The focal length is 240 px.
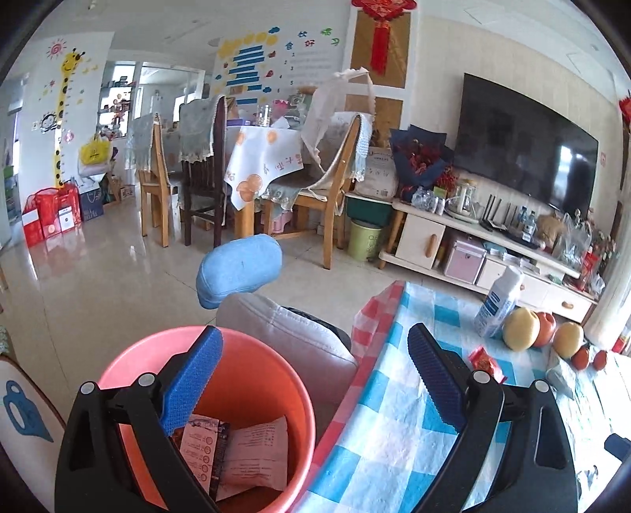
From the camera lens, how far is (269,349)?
0.228 meters

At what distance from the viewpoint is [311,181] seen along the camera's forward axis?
1.359 metres

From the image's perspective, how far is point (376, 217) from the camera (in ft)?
4.900

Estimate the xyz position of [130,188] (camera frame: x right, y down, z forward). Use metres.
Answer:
(-2.529, -0.992, 2.470)

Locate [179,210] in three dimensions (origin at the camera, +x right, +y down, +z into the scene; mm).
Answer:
(-995, -369, 1533)

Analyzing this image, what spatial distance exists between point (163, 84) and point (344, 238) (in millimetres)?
4796

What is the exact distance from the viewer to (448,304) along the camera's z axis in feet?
1.468

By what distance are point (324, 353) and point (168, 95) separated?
5.558m

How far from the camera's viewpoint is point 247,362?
0.237 metres

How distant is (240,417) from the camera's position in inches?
10.07

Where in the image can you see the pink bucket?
[205,399]

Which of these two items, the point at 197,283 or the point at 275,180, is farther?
the point at 275,180

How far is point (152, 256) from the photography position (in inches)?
52.04

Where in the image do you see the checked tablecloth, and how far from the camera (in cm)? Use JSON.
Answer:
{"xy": [394, 434], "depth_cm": 20.0}

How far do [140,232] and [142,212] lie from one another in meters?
0.213

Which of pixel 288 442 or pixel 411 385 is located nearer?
pixel 288 442

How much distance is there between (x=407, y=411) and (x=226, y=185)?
1.291 meters

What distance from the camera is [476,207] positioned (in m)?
1.379

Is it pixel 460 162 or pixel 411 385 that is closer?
pixel 411 385
